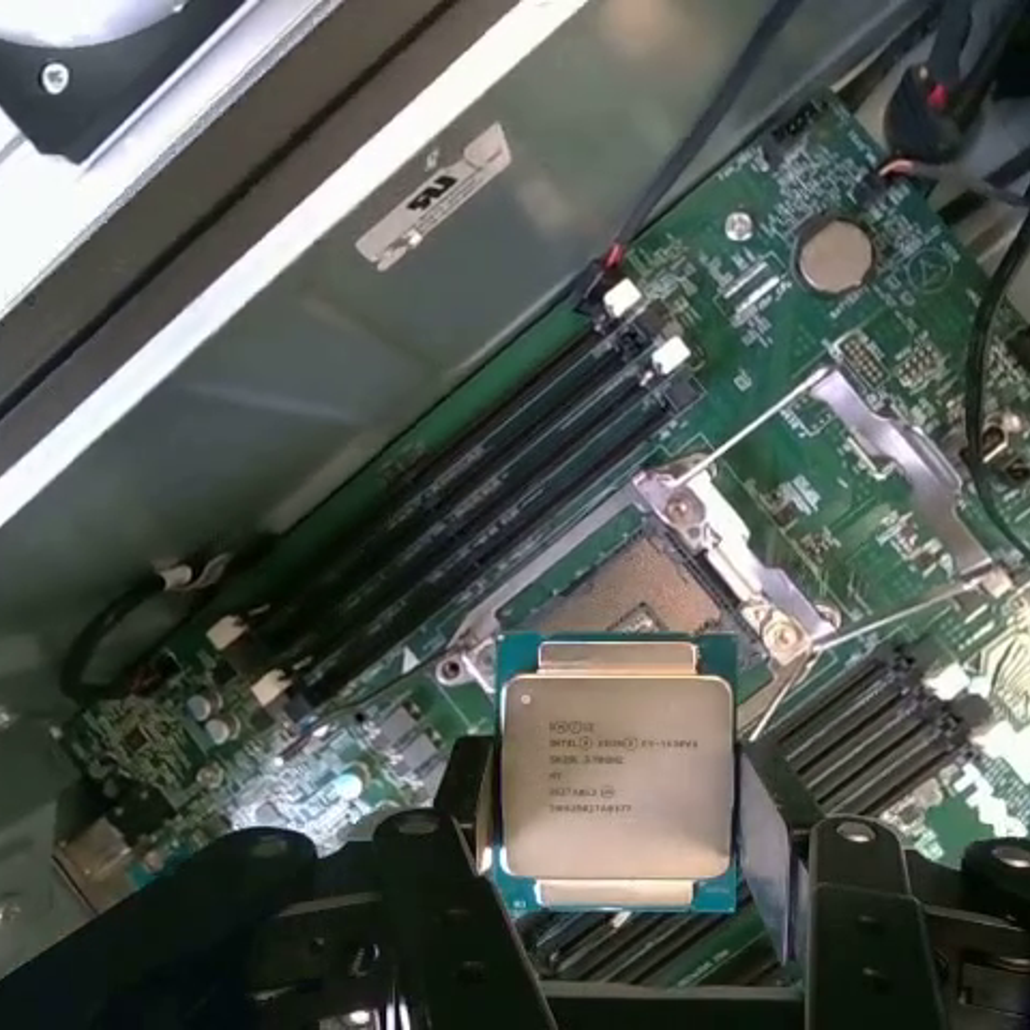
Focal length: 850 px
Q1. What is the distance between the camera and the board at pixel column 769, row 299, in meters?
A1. Its depth is about 0.244 meters.

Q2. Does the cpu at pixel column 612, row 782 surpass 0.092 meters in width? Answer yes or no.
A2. no

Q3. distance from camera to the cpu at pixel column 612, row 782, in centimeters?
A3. The camera is 13.9 centimeters from the cpu at pixel column 612, row 782.

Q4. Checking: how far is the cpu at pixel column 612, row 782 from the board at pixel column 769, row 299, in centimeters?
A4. Estimated: 16.0 centimeters.

